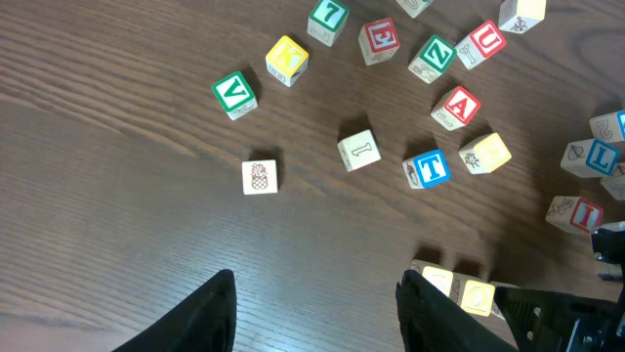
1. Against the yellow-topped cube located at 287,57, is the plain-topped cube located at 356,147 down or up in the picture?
Down
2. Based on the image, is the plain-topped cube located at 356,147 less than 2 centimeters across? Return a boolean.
False
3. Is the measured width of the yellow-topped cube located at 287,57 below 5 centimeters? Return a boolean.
True
